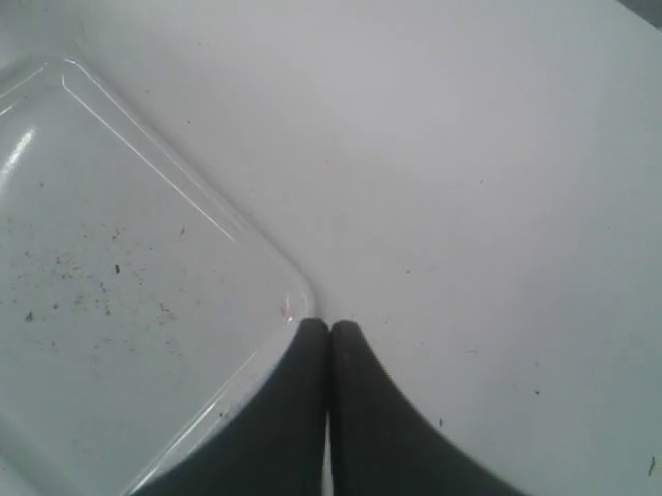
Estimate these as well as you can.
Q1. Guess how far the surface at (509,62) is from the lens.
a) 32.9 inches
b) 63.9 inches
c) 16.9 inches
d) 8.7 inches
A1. c

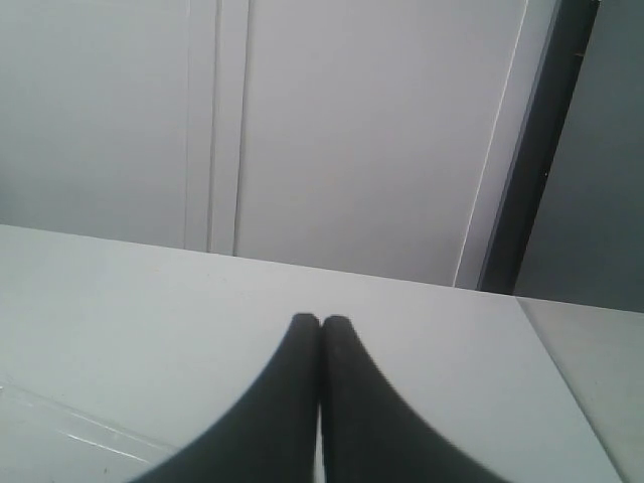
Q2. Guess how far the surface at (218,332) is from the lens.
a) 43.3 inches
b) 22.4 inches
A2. b

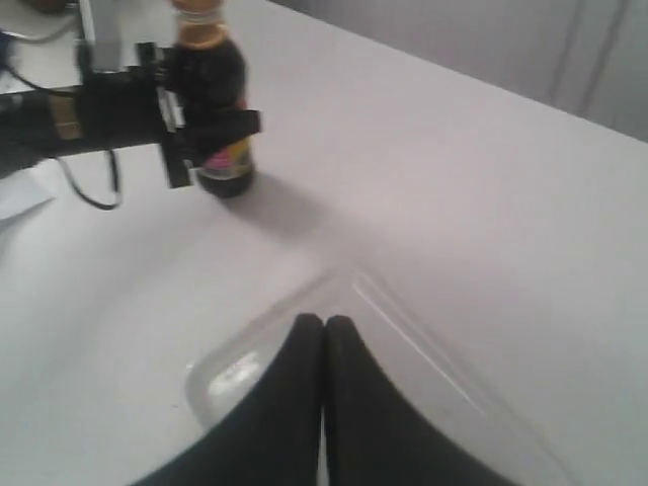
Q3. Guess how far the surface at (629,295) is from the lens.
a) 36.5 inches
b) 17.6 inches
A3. b

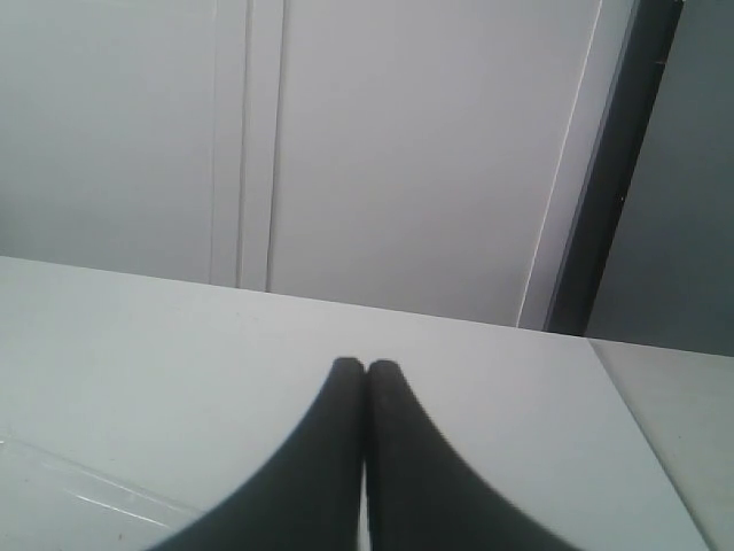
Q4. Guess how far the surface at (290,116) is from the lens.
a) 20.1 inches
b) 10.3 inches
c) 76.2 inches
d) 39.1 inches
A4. d

